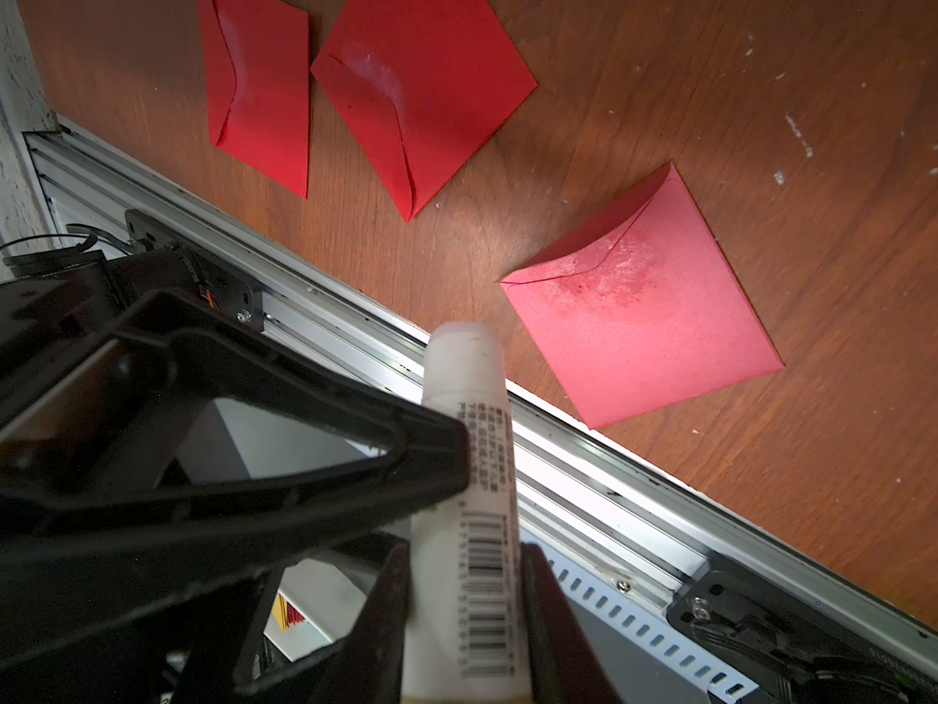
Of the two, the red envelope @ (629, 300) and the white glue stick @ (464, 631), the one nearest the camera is the white glue stick.
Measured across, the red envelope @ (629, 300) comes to 4.1 inches.
